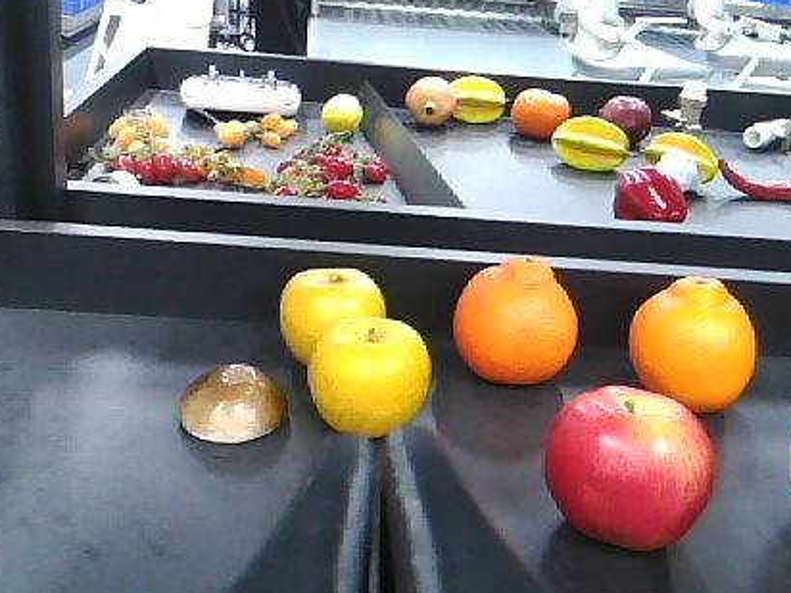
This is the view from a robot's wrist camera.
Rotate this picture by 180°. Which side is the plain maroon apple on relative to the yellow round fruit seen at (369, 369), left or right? Left.
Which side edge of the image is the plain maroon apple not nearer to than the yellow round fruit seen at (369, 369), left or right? Left.
